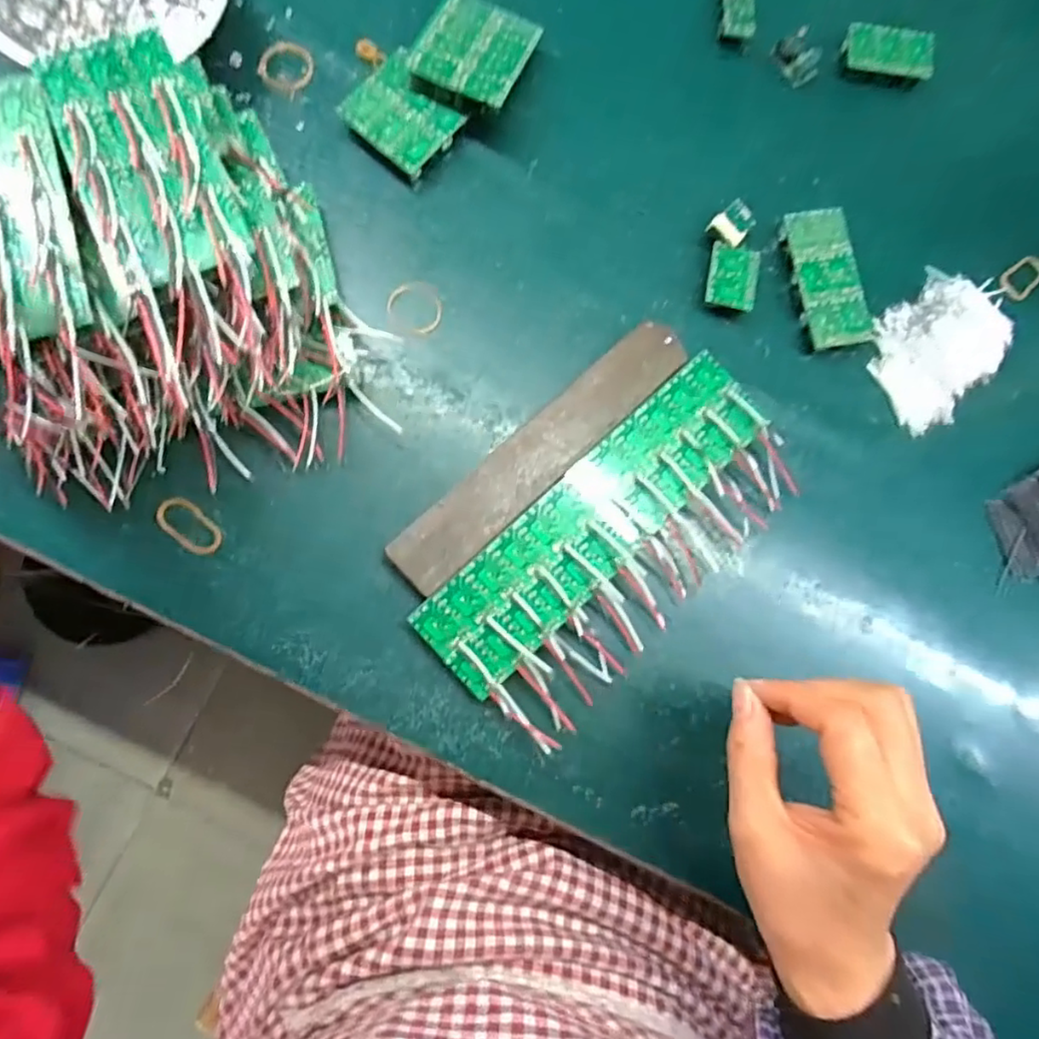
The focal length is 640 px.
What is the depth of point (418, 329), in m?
0.362
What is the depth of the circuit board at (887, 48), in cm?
41.1
